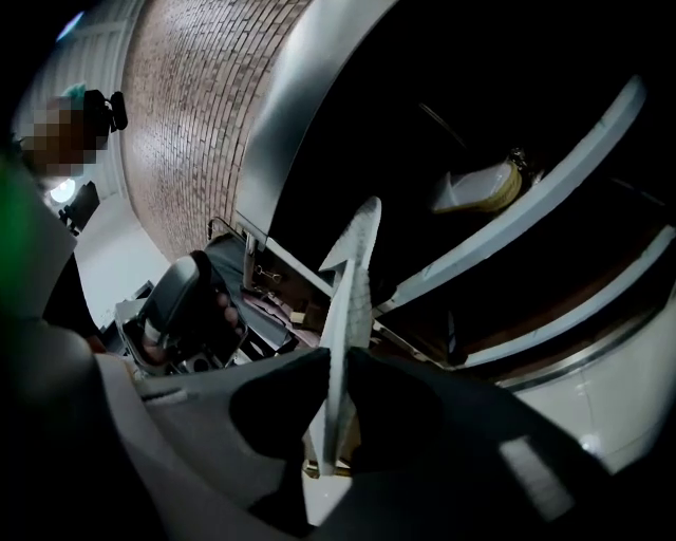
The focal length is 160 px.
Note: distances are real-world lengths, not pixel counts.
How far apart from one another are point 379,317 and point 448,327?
0.304 m

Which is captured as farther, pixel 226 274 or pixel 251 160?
pixel 226 274

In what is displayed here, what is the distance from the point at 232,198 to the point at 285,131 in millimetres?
963

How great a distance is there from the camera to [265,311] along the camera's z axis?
0.571 m

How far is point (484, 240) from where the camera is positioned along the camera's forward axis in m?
0.156

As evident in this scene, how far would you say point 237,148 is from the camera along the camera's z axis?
0.625 meters

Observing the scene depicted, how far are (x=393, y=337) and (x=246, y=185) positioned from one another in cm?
36.7

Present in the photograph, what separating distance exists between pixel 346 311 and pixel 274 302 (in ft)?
1.937

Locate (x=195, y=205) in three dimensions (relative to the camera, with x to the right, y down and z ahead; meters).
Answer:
(-1.181, -0.539, 0.997)

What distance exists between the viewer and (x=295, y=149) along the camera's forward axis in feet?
0.482

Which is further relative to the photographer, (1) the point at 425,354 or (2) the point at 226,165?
(2) the point at 226,165

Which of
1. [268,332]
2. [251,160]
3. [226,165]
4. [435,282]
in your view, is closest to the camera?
[251,160]

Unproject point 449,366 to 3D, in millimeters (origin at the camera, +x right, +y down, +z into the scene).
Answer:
(292, 253, 339)

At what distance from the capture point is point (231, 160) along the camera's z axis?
67.3cm

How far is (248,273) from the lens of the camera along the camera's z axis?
0.363 m

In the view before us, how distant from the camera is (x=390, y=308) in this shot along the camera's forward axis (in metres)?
0.280

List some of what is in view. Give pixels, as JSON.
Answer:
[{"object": "slipper", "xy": [349, 285]}, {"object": "shelf rail", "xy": [528, 202]}]

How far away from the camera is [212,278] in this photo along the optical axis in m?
0.130
